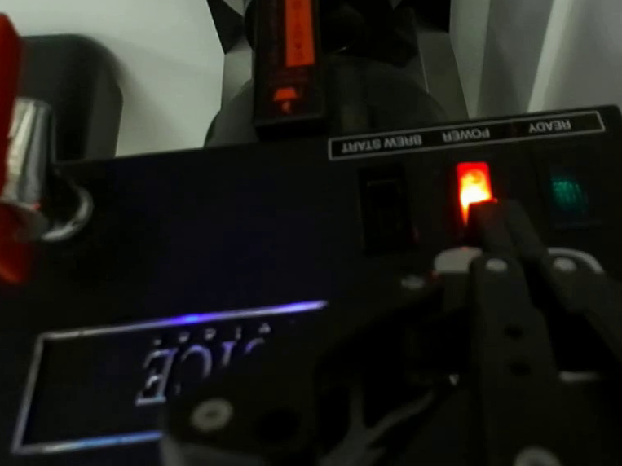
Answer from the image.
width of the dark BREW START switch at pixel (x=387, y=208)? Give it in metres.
0.015 metres, roughly.
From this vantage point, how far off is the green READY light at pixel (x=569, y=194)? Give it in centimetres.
The camera is 18.6 centimetres from the green READY light at pixel (x=569, y=194).
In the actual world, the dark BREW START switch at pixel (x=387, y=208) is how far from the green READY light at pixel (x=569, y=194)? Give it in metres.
Roughly 0.057 metres.
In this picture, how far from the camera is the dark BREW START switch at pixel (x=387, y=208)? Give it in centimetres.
Approximately 18.6 centimetres.
